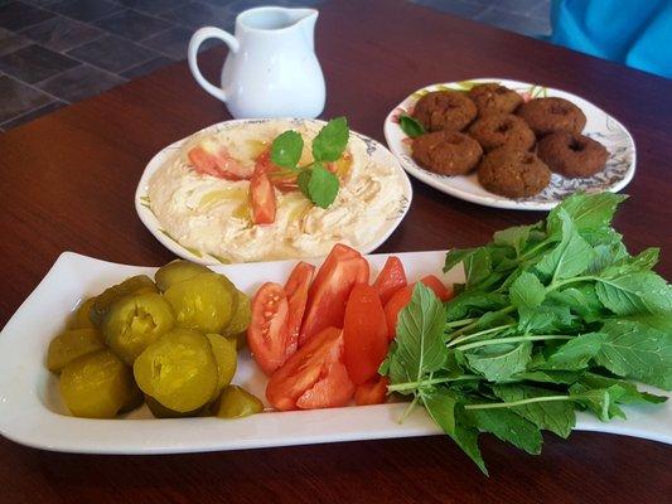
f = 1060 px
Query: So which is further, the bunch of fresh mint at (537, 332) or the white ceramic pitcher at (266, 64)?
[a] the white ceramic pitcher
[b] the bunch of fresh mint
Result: a
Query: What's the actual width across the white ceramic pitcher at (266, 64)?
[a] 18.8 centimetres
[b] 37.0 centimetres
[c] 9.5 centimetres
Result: c
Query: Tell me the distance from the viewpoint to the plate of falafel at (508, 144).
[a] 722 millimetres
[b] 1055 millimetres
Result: a
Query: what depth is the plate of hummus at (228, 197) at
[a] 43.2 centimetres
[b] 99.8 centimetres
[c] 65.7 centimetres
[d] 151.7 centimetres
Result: c
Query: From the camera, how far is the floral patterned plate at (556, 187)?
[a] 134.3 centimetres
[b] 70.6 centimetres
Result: b
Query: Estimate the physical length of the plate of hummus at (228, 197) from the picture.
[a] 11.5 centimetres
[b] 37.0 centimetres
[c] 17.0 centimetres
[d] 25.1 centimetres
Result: c
